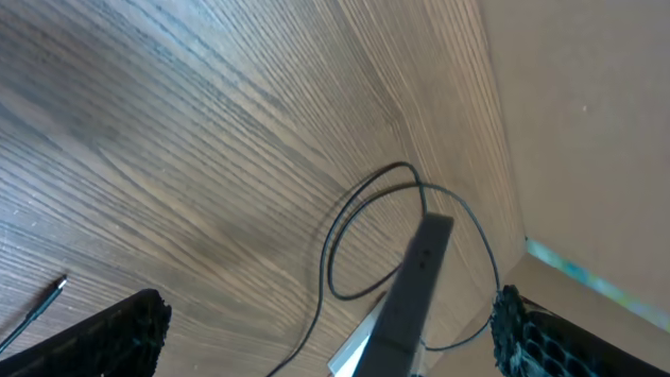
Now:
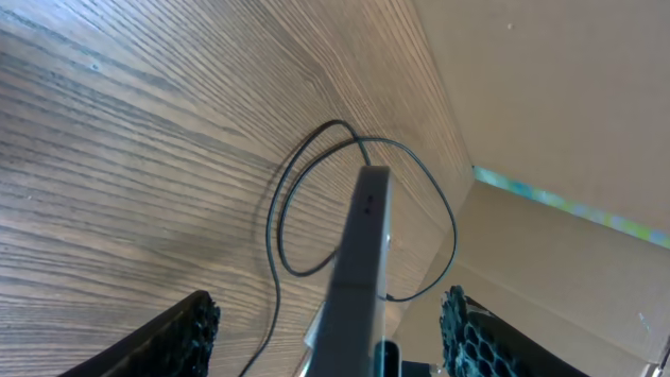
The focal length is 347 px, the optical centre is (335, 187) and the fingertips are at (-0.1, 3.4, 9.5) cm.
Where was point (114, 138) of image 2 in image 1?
[231, 138]
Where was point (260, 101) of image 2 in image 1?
[346, 133]
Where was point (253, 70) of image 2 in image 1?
[346, 106]
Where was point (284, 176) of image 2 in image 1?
[349, 202]
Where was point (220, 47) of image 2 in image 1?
[326, 83]
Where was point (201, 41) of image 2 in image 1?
[313, 76]
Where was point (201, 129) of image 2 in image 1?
[294, 145]
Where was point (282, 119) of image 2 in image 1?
[360, 152]
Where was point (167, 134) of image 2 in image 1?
[268, 143]
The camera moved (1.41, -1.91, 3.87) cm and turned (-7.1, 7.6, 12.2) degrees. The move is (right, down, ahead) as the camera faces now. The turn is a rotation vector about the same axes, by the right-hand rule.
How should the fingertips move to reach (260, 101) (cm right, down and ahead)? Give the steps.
Match in image 1: (346, 133)
Lens distortion: small
Without the rotation = (346, 133) rotated by (7.1, -7.6, -12.2) degrees = (283, 91)
Disparity in x = 283 − 260 = 23 px
Pixels from centre = 283 − 335 = -52 px
Depth = (focal length × move right − pixels from centre × move ahead) / disparity = (347 × 1.41 − (-52) × 3.87) / 23 = (489.27 − (-201.24)) / 23 = 690.51 / 23 = 30.0 cm
Right of the camera = (x − centre x) × depth / focal length = (260 − 335) × 30.0 / 347 = -6.5 cm
Down from the camera = (y − centre y) × depth / focal length = (101 − 187) × 30.0 / 347 = -7.4 cm
From the fingertips = (right, down, depth) − fingertips = (-6.5, -7.4, 30.0) − (-0.1, 3.4, 9.5) = (-6.4, -10.8, 20.5) cm
If I closed now, would that point be between the fingertips? no
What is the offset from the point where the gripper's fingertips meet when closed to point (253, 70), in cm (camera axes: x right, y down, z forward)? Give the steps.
Match in image 1: (346, 106)
Lens distortion: small
Without the rotation = (346, 106) rotated by (7.1, -7.6, -12.2) degrees = (277, 63)
Disparity in x = 277 − 253 = 24 px
Pixels from centre = 277 − 335 = -58 px
Depth = (focal length × move right − pixels from centre × move ahead) / disparity = (347 × 1.41 − (-58) × 3.87) / 24 = (489.27 − (-224.46)) / 24 = 713.73 / 24 = 29.7 cm
Right of the camera = (x − centre x) × depth / focal length = (253 − 335) × 29.7 / 347 = -7.0 cm
Down from the camera = (y − centre y) × depth / focal length = (70 − 187) × 29.7 / 347 = -10.0 cm
From the fingertips = (right, down, depth) − fingertips = (-7.0, -10.0, 29.7) − (-0.1, 3.4, 9.5) = (-6.9, -13.4, 20.2) cm
If I closed now, would that point be between the fingertips? no
